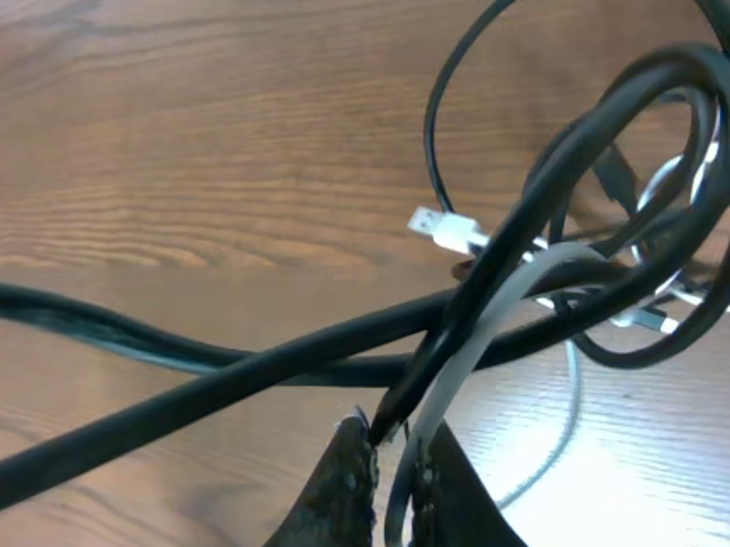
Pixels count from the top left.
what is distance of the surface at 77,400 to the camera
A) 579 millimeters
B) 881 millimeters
A
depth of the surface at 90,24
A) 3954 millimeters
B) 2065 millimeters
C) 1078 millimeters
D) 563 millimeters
D
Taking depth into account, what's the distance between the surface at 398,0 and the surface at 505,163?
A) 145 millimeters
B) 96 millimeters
A
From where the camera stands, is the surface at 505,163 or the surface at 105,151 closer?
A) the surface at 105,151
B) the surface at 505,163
B
